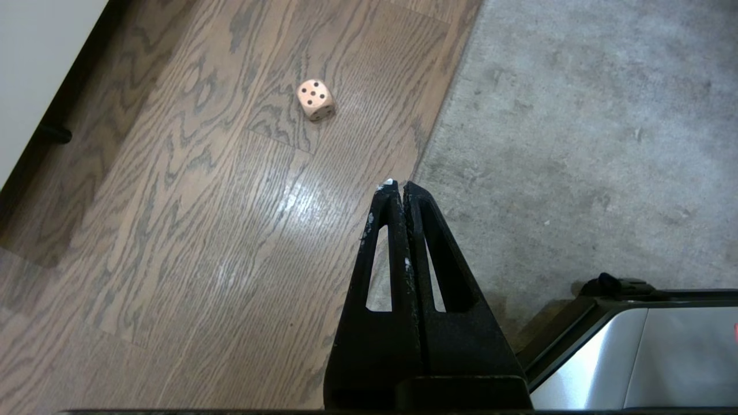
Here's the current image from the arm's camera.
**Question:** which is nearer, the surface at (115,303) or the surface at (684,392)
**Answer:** surface at (684,392)

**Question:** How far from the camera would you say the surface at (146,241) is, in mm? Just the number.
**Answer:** 624

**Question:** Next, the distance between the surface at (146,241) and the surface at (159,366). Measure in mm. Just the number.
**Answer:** 204

